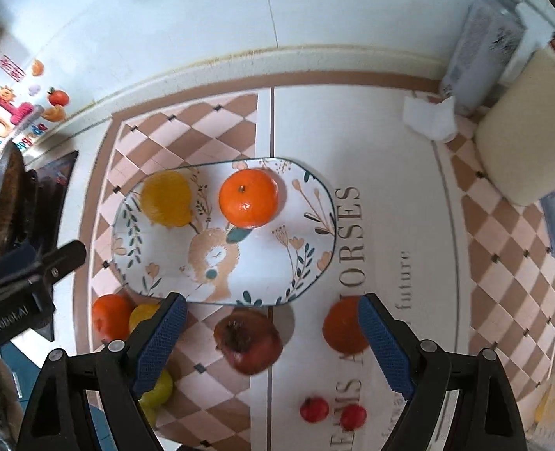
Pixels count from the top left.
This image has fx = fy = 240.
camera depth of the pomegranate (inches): 7.3
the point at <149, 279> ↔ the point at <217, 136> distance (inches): 8.2
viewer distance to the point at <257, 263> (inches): 9.9
